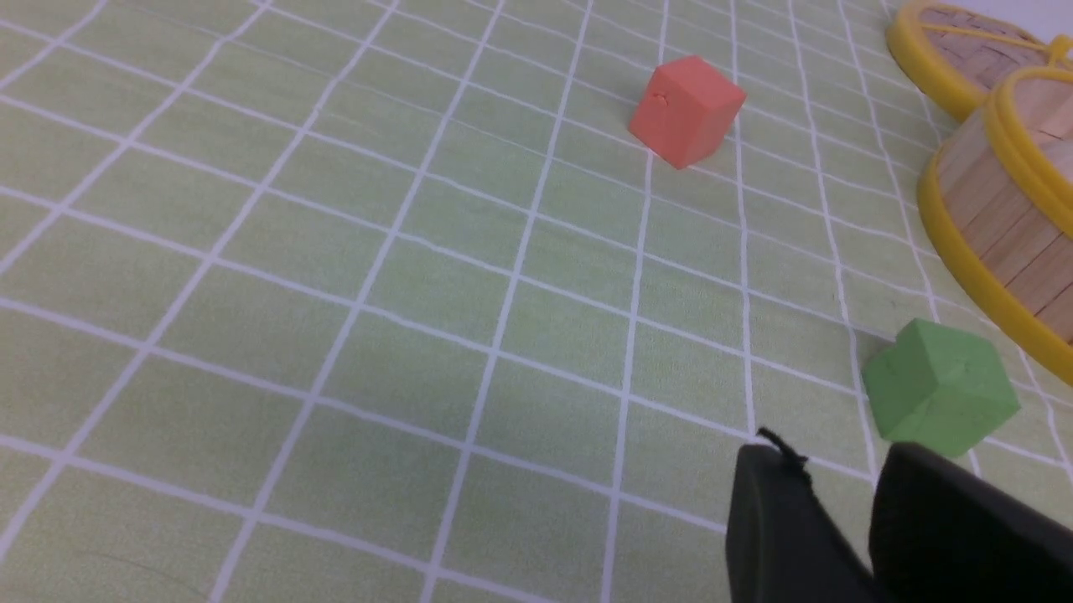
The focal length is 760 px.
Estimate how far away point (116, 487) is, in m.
0.199
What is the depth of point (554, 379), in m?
0.270
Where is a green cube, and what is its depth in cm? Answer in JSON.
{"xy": [939, 389], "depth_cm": 28.1}
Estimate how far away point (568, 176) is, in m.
0.354
